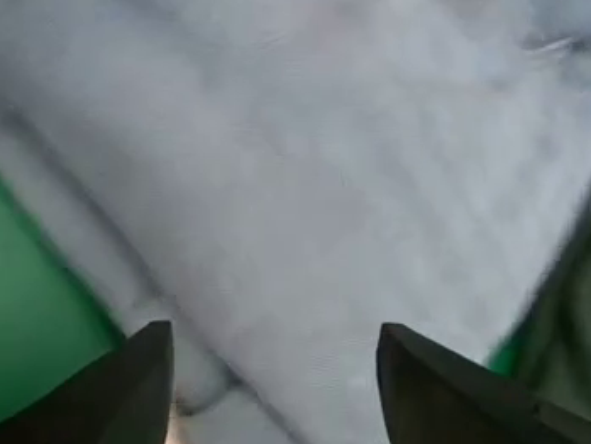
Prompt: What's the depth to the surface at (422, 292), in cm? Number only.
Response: 20.3

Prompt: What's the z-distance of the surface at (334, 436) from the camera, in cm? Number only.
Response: 17.5

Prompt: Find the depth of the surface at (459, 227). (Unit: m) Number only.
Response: 0.219

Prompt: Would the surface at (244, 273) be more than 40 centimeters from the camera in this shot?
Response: No.

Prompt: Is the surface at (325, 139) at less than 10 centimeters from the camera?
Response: No.

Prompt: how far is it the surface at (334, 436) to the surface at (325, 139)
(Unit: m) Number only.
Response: 0.100

